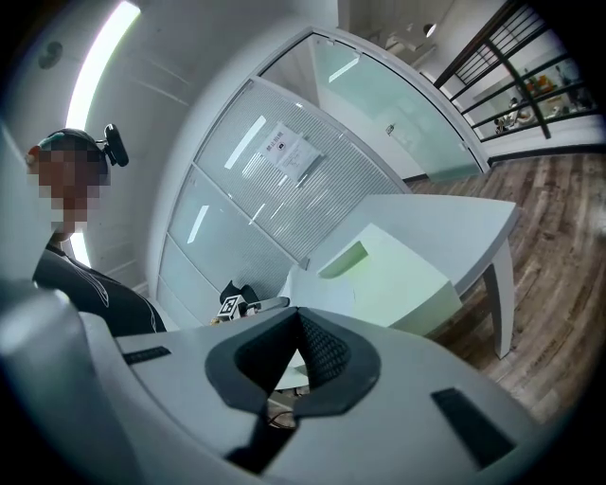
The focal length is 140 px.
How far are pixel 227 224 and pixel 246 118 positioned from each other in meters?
1.12

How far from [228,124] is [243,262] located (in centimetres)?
152.8

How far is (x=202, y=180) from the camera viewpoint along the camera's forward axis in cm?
139.7

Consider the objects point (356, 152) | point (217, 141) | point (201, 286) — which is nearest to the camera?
point (356, 152)

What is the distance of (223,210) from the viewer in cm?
143.1

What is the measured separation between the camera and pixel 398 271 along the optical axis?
17.7 cm

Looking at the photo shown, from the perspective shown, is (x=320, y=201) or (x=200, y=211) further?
(x=200, y=211)

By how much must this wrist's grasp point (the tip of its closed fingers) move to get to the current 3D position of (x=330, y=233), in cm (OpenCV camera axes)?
(26.7, -10.8, 111.7)

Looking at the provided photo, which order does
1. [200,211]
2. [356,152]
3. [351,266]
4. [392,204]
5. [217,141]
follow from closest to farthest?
[351,266]
[392,204]
[356,152]
[217,141]
[200,211]

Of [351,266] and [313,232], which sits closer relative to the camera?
[351,266]

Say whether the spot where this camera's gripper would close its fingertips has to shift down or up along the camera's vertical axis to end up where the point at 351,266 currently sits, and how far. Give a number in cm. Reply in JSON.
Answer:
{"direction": "down", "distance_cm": 3.3}

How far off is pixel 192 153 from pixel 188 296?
2.25 metres

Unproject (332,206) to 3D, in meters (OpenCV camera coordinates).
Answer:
(0.272, -0.281, 1.190)

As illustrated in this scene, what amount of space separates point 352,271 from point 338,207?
861 mm

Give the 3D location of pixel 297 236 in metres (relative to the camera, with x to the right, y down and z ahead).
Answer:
(-0.030, -0.032, 1.325)

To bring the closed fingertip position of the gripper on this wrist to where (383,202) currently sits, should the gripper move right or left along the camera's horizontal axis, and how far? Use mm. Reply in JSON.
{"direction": "right", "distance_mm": 409}

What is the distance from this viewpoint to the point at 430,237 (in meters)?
0.24

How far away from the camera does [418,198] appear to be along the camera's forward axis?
36.0 centimetres

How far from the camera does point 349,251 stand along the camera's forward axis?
41.3cm

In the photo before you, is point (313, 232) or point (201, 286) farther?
point (201, 286)

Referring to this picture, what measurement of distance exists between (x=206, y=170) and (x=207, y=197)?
0.32 metres

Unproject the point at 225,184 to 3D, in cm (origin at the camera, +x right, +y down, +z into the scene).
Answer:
(-78.7, -58.3, 134.4)

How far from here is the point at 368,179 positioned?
1.07 meters

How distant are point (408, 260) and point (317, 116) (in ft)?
4.49

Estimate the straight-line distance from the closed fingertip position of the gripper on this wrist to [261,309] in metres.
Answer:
0.27

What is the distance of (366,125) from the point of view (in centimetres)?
191.7

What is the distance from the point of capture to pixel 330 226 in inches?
48.70
